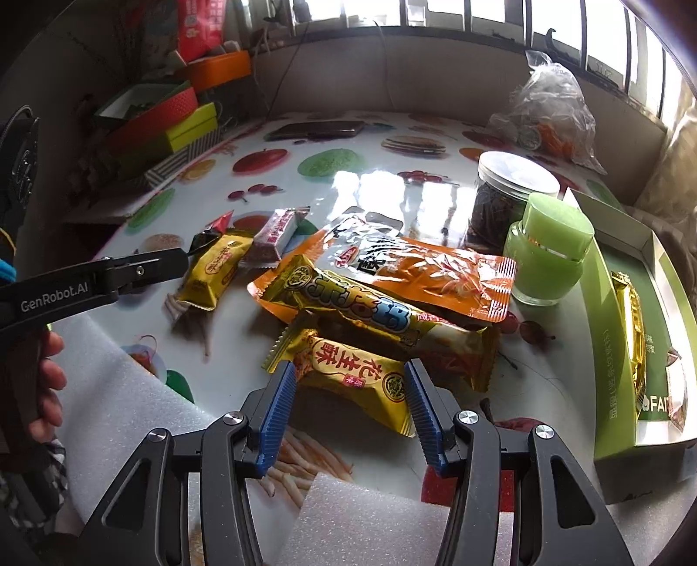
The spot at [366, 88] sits 18.9 inches from the camera.
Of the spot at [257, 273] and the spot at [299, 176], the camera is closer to the spot at [257, 273].
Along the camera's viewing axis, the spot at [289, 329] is 5.6 inches out.
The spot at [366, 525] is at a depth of 3.4 inches.
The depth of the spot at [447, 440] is 2.7 inches.
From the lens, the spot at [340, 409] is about 5.0 inches away.
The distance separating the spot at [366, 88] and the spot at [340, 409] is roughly 25.3 inches.
